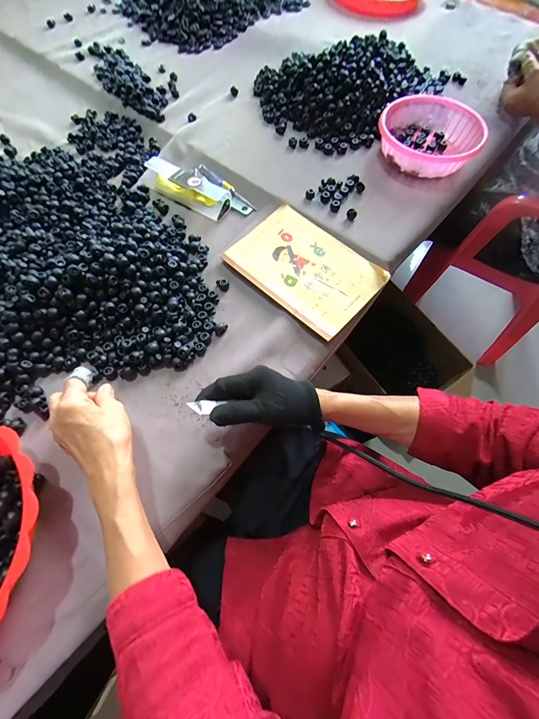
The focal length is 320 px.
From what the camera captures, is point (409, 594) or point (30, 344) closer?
point (409, 594)

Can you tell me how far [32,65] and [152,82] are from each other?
29.2cm

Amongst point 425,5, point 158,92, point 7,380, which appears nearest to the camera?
point 7,380

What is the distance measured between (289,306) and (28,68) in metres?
0.844

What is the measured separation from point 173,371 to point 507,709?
38.7 centimetres

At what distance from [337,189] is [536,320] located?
28.16 inches

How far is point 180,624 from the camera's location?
24.7cm

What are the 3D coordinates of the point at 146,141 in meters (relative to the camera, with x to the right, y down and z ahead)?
(-0.233, -0.415, 0.598)

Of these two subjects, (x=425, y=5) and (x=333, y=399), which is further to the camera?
(x=425, y=5)

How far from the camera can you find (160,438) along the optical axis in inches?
14.89

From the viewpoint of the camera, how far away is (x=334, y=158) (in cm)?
56.7

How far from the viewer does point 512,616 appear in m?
0.183

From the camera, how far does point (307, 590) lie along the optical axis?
1.045 feet

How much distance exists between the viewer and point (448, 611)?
8.15 inches

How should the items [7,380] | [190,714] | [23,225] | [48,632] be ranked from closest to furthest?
[190,714]
[48,632]
[7,380]
[23,225]

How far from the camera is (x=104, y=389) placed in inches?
14.64

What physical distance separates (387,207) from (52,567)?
64.5 cm

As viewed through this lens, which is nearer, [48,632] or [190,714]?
[190,714]

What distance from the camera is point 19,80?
0.688 m

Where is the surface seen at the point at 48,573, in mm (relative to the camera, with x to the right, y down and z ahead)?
(-227, 220, 324)

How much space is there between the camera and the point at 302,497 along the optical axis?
42.4 cm

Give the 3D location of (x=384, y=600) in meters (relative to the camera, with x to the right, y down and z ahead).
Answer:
(0.084, 0.176, 0.230)

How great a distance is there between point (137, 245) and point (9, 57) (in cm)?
70.4
